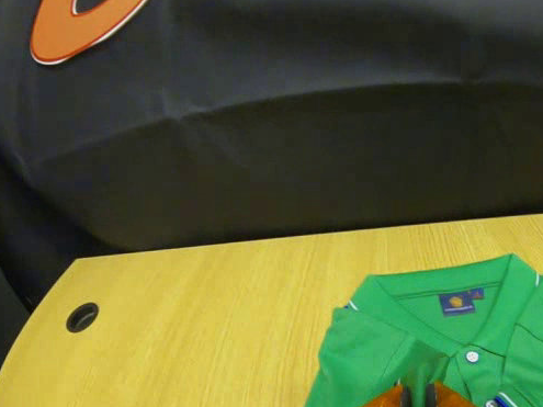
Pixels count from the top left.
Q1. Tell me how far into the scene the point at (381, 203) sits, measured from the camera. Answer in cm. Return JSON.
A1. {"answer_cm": 37.1}

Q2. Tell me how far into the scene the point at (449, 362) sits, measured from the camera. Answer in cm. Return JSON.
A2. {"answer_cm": 18.8}

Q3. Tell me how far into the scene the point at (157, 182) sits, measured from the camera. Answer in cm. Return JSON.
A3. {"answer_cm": 42.9}

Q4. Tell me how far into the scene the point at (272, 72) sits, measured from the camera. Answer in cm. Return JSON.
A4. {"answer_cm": 33.4}

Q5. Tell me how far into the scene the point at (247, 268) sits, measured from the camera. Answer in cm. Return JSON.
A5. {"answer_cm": 38.1}

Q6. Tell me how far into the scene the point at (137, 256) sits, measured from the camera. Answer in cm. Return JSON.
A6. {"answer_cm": 48.3}

